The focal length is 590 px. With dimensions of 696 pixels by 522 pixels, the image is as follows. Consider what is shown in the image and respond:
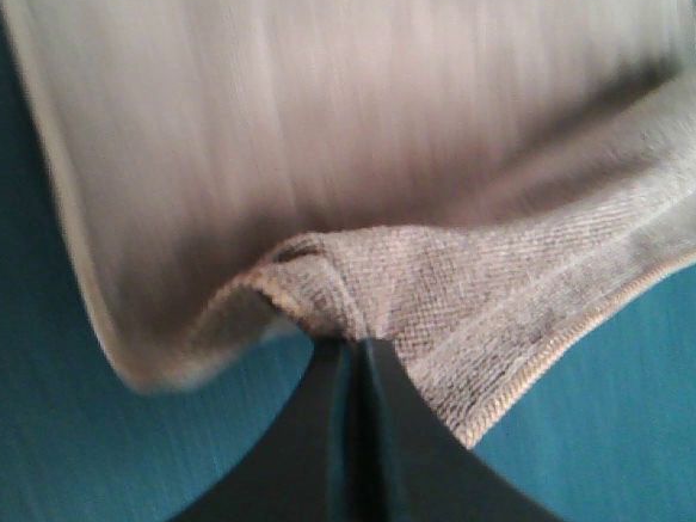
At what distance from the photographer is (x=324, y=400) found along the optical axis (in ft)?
0.30

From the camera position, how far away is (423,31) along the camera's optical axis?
0.722 feet

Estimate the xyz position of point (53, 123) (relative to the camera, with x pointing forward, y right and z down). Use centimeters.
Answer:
(15.0, -7.5, -3.5)

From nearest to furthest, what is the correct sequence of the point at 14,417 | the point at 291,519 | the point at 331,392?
the point at 291,519, the point at 331,392, the point at 14,417

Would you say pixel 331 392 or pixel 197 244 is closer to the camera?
pixel 331 392

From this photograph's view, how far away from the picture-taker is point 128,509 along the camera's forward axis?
0.17 meters

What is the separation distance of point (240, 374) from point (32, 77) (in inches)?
3.95

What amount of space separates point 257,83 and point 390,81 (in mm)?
55

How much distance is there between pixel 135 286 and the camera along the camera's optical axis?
165mm

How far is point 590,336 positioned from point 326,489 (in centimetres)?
25.5

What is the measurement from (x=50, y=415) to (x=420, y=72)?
16.6 cm

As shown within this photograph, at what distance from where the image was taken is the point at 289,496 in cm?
6.8

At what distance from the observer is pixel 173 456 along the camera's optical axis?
17.4 centimetres

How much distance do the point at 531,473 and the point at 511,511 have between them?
22.6cm

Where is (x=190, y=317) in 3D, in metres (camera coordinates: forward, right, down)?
(0.174, -0.046, 0.016)

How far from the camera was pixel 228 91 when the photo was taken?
176 millimetres

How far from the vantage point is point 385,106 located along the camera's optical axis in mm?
212

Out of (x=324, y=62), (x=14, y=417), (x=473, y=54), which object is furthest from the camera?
(x=473, y=54)

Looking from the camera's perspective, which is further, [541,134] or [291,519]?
[541,134]

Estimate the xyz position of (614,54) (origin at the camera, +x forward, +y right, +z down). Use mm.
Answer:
(294, 134, -104)

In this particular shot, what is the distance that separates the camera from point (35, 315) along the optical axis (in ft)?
0.50

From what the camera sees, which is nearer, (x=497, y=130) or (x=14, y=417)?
(x=14, y=417)
